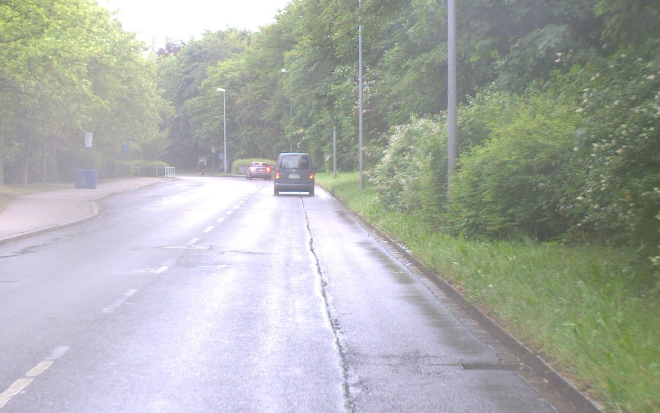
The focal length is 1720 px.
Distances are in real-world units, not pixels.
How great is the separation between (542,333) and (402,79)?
171 feet

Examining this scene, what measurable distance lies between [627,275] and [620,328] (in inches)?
156

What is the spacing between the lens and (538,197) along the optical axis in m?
22.1

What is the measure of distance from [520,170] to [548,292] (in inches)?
289

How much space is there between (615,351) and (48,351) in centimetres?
452

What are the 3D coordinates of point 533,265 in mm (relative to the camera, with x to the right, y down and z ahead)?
(2092, 596, 17800)

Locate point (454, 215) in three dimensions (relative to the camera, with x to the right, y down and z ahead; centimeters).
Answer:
(200, 15, 2755)

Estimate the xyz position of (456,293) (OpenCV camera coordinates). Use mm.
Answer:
(1443, 981, 19662)

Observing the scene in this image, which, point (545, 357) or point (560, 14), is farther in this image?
point (560, 14)

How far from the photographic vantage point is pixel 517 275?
57.9ft

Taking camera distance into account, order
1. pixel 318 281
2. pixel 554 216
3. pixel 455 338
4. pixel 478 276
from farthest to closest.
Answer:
1. pixel 554 216
2. pixel 318 281
3. pixel 478 276
4. pixel 455 338

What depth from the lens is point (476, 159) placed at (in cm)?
2709

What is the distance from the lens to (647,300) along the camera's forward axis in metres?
14.0

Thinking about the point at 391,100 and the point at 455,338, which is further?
the point at 391,100

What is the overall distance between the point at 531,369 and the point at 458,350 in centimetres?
96

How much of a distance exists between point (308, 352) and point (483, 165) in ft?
39.6

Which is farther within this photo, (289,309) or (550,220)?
(550,220)

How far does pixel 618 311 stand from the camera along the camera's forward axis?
12.8m

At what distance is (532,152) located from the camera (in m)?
22.2

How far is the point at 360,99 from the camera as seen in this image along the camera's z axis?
6785cm

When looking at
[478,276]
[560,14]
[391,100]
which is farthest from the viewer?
[391,100]

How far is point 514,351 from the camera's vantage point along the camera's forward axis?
13.9 metres

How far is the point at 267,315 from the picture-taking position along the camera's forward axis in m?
16.4
